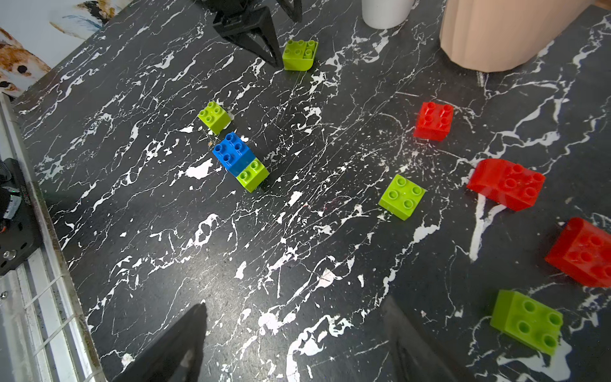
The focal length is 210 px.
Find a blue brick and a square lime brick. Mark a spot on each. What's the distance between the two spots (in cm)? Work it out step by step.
Blue brick: pixel (232, 152), depth ≈ 22.6 cm
Square lime brick: pixel (529, 321), depth ≈ 16.9 cm
Gap across the image ≈ 28.5 cm
Depth gap = 22.6 − 16.9 = 5.7 cm
Distance = √(gap across the image² + depth gap²) = √(28.5² + 5.7²) = 29.1 cm
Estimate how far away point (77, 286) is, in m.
0.28
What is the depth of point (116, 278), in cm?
27.3
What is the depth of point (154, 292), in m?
0.26
